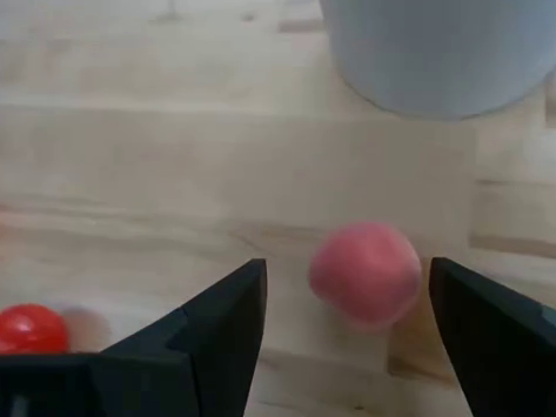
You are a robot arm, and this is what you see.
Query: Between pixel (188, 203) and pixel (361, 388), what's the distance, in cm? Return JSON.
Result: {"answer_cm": 9.6}
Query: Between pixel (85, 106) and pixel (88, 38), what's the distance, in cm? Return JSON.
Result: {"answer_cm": 4.7}
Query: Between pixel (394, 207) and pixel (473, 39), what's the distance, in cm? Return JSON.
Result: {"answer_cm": 5.9}
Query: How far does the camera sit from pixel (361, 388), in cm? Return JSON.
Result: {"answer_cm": 11.8}
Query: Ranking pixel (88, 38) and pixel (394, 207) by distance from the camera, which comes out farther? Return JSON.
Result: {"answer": "pixel (88, 38)"}
